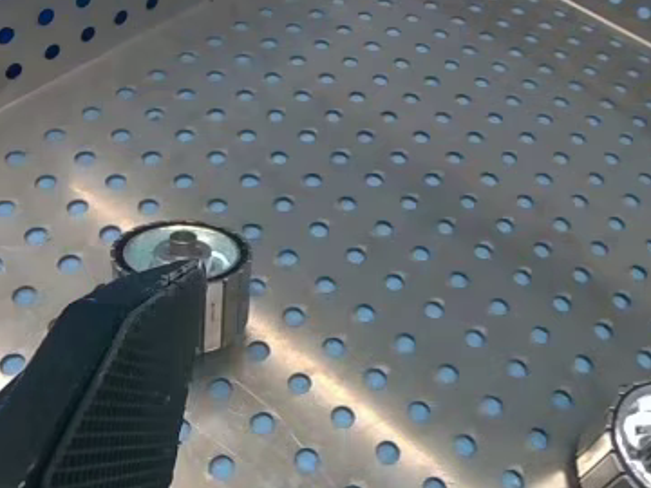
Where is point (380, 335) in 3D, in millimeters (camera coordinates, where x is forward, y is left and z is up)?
(226, -18, -29)

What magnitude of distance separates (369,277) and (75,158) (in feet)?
0.366

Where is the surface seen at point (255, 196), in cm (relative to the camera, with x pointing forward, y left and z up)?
(25.3, 2.4, 1.7)

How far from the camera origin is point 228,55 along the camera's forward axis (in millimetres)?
298

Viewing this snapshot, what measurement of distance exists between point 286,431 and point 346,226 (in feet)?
0.255

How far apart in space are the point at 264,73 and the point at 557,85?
0.134 m

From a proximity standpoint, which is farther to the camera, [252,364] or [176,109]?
[176,109]

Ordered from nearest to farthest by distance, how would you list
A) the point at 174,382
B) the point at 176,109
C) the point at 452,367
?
the point at 174,382, the point at 452,367, the point at 176,109

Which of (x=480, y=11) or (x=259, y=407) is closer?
(x=259, y=407)

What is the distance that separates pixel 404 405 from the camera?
213 millimetres

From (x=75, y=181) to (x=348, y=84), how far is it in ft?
0.384

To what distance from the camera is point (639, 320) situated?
0.800 ft

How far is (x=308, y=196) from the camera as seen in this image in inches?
10.12

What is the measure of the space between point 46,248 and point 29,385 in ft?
0.563

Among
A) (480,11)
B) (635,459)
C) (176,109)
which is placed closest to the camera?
(635,459)

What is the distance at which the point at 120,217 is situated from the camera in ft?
0.787

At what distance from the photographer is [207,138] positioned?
0.267m

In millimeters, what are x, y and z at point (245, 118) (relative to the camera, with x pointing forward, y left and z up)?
(277, 31, 49)

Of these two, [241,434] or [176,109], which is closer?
[241,434]

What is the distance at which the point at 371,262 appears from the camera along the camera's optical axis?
0.243 meters

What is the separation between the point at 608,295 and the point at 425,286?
0.067m

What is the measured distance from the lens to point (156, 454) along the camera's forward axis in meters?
0.085

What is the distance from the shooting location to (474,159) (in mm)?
281
